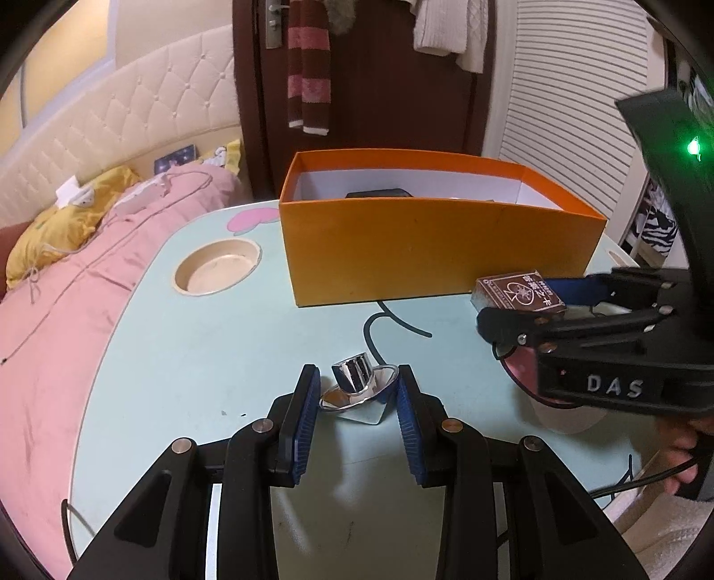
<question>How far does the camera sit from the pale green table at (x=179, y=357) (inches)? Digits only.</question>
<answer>5.3</answer>
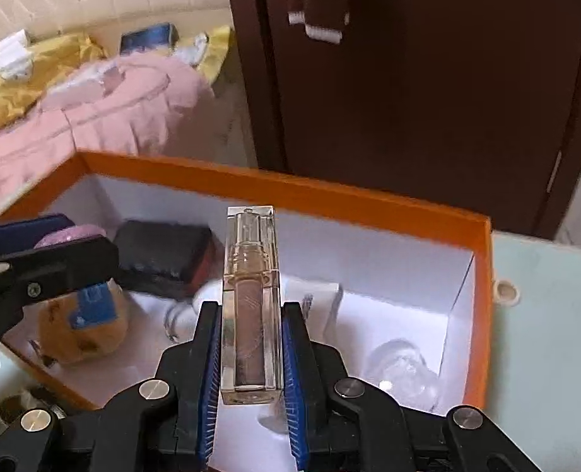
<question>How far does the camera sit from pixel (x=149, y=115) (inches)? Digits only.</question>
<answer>20.7</answer>
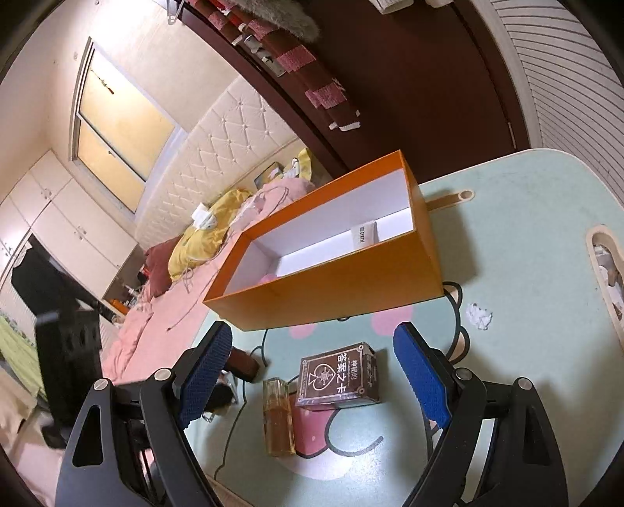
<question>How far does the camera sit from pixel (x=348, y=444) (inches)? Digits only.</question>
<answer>4.9</answer>
